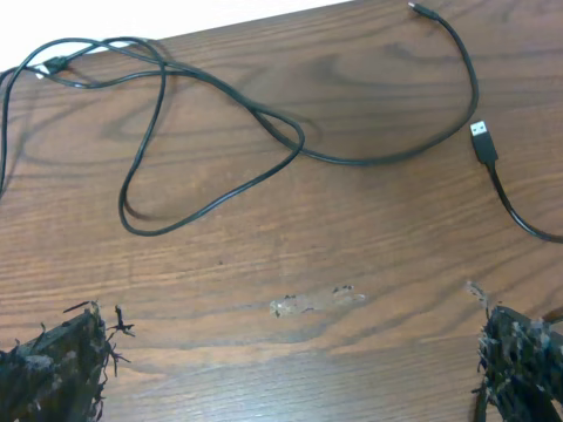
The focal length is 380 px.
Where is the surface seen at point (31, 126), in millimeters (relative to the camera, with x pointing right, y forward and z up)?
(-273, 413, 93)

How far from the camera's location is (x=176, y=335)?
1.099ft

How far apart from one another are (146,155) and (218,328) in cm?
18.7

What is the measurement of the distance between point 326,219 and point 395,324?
106mm

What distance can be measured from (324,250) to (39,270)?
0.28 metres

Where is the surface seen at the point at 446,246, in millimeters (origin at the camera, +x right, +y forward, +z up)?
(142, 326, -31)

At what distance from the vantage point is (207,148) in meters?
0.38

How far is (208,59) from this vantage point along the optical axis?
407 mm

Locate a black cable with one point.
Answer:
(265, 117)

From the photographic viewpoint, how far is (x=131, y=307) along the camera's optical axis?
0.35 meters

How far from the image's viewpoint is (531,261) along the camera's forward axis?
0.31m

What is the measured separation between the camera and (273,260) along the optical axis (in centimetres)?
34.2

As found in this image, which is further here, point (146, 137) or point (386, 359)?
point (146, 137)

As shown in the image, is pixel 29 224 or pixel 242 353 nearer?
pixel 242 353

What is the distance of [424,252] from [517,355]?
262mm

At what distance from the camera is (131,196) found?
0.38 meters

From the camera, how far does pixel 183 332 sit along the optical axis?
13.20 inches

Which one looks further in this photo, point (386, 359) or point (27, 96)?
point (27, 96)
